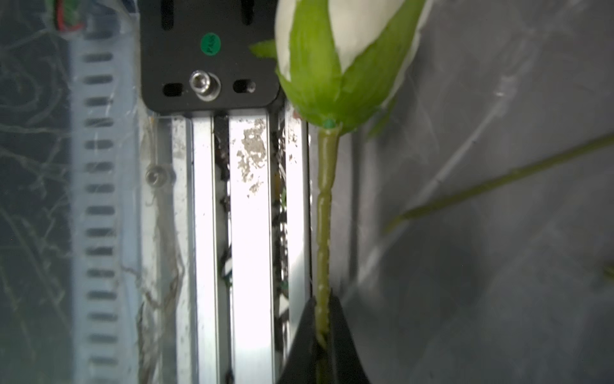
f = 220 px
What distance separates the white rosebud @ (x=345, y=50) from the camera (inches)? Tell me briefly.
Estimated at 2.0 in.
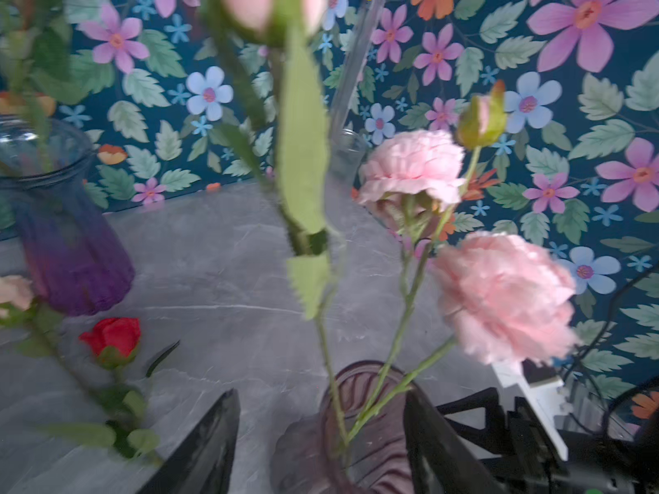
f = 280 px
What distance separates the cream bud @ (x=3, y=290) from the camera (inches)? Tell me briefly.
Estimated at 12.8 in.
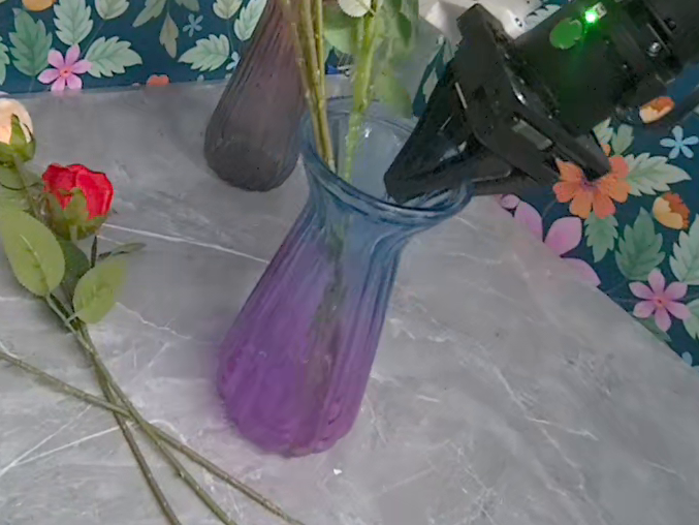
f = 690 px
What distance separates pixel (x=347, y=381) from the camera (inches)? Tell me briefly.
Estimated at 18.2 in.
